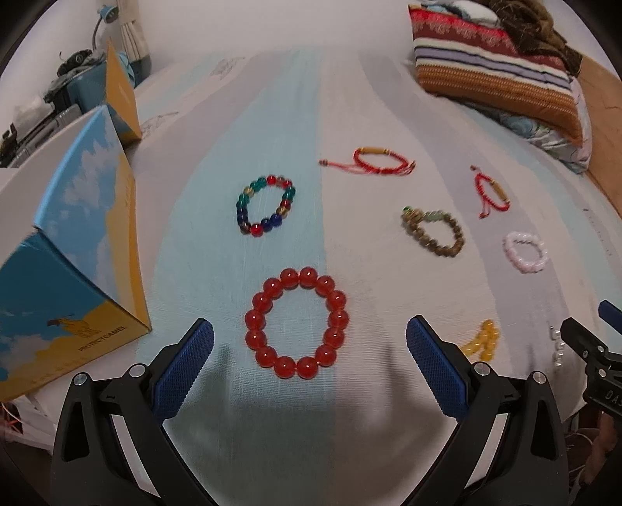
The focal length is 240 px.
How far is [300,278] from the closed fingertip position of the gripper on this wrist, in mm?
43

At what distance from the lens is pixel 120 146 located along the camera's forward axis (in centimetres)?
19.9

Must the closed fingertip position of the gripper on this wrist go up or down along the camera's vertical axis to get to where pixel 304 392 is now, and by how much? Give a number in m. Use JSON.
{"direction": "down", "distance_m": 0.047}

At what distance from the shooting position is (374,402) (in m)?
0.123

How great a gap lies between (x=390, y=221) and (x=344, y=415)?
160mm

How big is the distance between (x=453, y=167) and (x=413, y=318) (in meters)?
0.269

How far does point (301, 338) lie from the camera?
0.147 metres

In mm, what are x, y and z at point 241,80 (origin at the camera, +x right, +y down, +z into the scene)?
(-204, -532, 564)

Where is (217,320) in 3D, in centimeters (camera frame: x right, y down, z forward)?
(-6.3, 4.4, 15.1)

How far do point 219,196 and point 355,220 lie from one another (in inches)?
5.20

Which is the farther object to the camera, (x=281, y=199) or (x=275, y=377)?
(x=281, y=199)

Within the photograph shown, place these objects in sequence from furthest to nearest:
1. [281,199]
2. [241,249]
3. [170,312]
[281,199]
[241,249]
[170,312]

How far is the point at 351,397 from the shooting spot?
12.5 cm

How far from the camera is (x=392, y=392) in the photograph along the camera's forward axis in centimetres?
12.6

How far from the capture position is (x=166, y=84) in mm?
624

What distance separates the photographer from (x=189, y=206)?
0.695 feet

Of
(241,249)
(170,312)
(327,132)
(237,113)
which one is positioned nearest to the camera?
(170,312)

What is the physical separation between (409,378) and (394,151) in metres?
0.266

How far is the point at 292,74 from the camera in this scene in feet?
1.889

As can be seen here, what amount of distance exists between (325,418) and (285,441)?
1.12 inches

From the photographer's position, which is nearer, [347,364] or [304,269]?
[347,364]

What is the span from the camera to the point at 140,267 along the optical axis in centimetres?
17.3

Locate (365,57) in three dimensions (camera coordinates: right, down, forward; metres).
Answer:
(0.240, -0.850, 0.739)

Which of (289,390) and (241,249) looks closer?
(289,390)

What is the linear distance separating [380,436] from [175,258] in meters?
0.201

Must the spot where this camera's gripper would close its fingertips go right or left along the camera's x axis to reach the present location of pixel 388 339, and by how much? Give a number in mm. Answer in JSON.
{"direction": "right", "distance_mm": 53}

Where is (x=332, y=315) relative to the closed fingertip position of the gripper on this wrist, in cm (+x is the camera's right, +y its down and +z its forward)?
(1.6, 0.5, 2.4)
